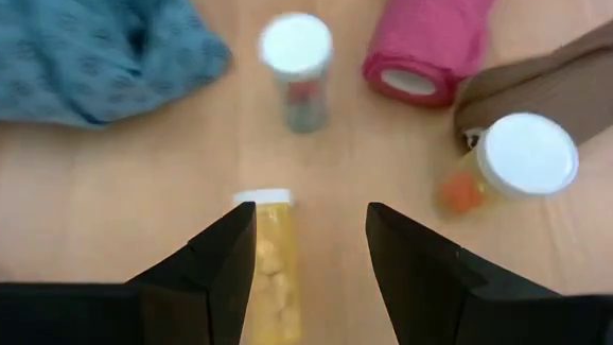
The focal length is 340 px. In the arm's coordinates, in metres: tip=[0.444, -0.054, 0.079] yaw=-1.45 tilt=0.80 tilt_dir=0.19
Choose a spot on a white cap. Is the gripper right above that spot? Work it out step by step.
White cap: at (526, 150)
Spot straight below the gripper: (308, 258)
Gap right in the picture ≈ 0.080 m
Gap up in the picture ≈ 0.025 m
Picture right, in the arm's axes = (cos(yaw), sin(yaw)) = (cos(-1.45), sin(-1.45)) = (0.121, -0.993)
Picture up, in the arm's axes = (-sin(yaw), cos(yaw)) = (0.993, 0.121)
Move = gap right · picture right + gap up · picture up = 0.080 · (0.121, -0.993) + 0.025 · (0.993, 0.121) = (0.035, -0.076) m
Target = tip + move = (0.444, -0.054) + (0.035, -0.076) = (0.479, -0.130) m
Distance to move = √(0.035² + (-0.076)²) = 0.084 m
Lined up (within 0.02 m)? 0.084 ≥ 0.02, so no
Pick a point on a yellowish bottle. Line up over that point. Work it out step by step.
Yellowish bottle: at (275, 313)
Spot straight below the gripper: (308, 258)
Gap right in the picture ≈ -0.017 m
Gap up in the picture ≈ -0.026 m
Picture right, in the arm's axes = (cos(yaw), sin(yaw)) = (cos(-1.45), sin(-1.45)) = (0.121, -0.993)
Picture up, in the arm's axes = (-sin(yaw), cos(yaw)) = (0.993, 0.121)
Move = gap right · picture right + gap up · picture up = -0.017 · (0.121, -0.993) + (-0.026) · (0.993, 0.121) = (-0.028, 0.014) m
Target = tip + move = (0.444, -0.054) + (-0.028, 0.014) = (0.416, -0.040) m
Distance to move = √((-0.028)² + 0.014²) = 0.031 m
Lined up before the move (within 0.02 m)? 0.031 ≥ 0.02, so no
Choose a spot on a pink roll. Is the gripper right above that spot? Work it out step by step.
Pink roll: at (427, 44)
Spot straight below the gripper: (308, 258)
Gap right in the picture ≈ 0.064 m
Gap up in the picture ≈ 0.095 m
Picture right, in the arm's axes = (cos(yaw), sin(yaw)) = (cos(-1.45), sin(-1.45)) = (0.121, -0.993)
Picture up, in the arm's axes = (-sin(yaw), cos(yaw)) = (0.993, 0.121)
Move = gap right · picture right + gap up · picture up = 0.064 · (0.121, -0.993) + 0.095 · (0.993, 0.121) = (0.102, -0.052) m
Target = tip + move = (0.444, -0.054) + (0.102, -0.052) = (0.546, -0.106) m
Distance to move = √(0.102² + (-0.052)²) = 0.114 m
Lined up (within 0.02 m)? 0.114 ≥ 0.02, so no
